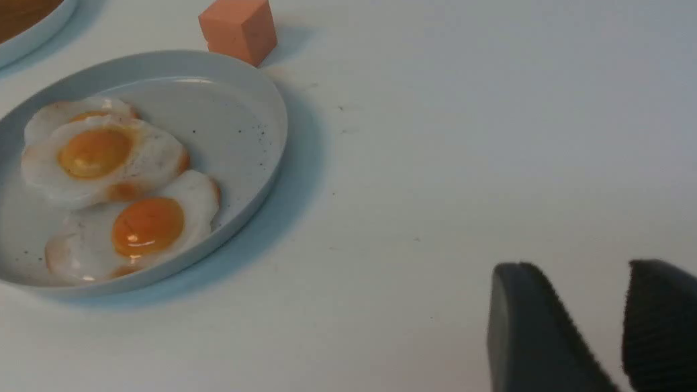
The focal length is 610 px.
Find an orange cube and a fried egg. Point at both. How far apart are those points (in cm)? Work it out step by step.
Orange cube: pixel (236, 20), depth ≈ 42.7 cm
Fried egg: pixel (119, 236), depth ≈ 31.7 cm
Gap across the image ≈ 14.3 cm
Depth gap = 42.7 − 31.7 = 11.0 cm
Distance = √(gap across the image² + depth gap²) = √(14.3² + 11.0²) = 18.0 cm
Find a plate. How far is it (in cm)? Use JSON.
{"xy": [197, 92], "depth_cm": 41.8}
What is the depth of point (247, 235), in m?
0.33
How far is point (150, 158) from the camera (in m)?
0.37
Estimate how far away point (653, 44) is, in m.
0.42
